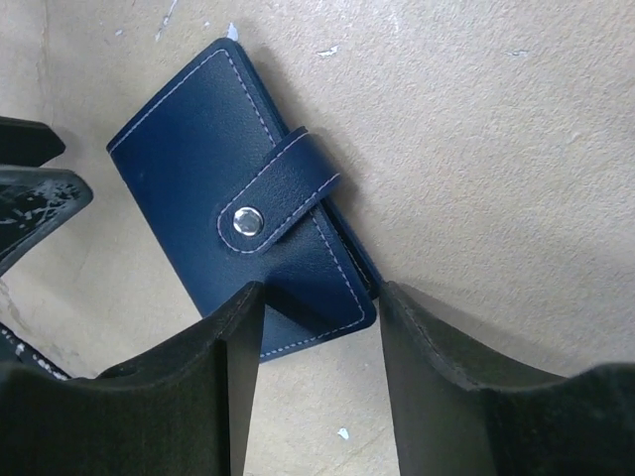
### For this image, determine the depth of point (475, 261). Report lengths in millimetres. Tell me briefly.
The estimated depth of point (475, 261) from the camera is 136 mm.

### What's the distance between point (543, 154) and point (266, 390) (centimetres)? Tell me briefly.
The segment joining point (543, 154) and point (266, 390) has a length of 15.1 cm.

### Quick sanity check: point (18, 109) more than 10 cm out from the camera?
yes

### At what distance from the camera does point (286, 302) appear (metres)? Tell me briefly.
The range from the camera to point (286, 302) is 0.153 m.

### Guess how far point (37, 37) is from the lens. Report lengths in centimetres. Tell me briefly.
Point (37, 37) lies at roughly 18.9 cm from the camera.

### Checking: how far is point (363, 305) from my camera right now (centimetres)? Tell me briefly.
The z-distance from the camera to point (363, 305) is 14.0 cm.

